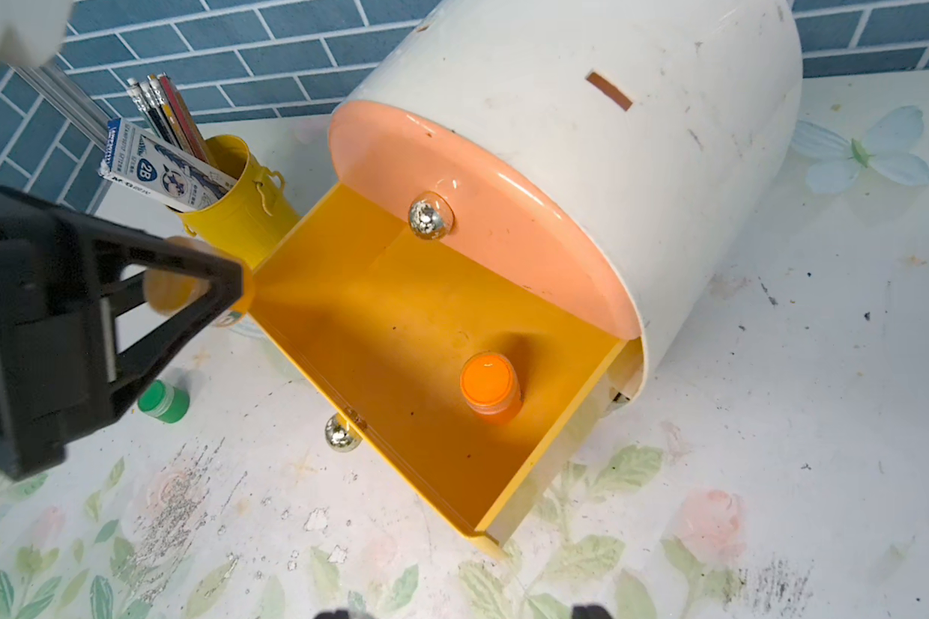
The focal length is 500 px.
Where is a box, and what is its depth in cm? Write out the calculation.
Position in the image: (150, 166)
Edge pixels: (150, 197), (175, 148)
Apparent span = sqrt((175 - 150)^2 + (197 - 148)^2) = 55 px
Physical span ≈ 4.8 cm
Distance from the camera = focal length * physical span / apparent span = 500 * 4.8 / 55 = 43.6 cm
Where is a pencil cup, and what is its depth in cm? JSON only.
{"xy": [246, 222], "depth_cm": 49.0}
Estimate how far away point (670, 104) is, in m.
0.228
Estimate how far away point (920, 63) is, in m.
0.480
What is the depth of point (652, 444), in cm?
38.6
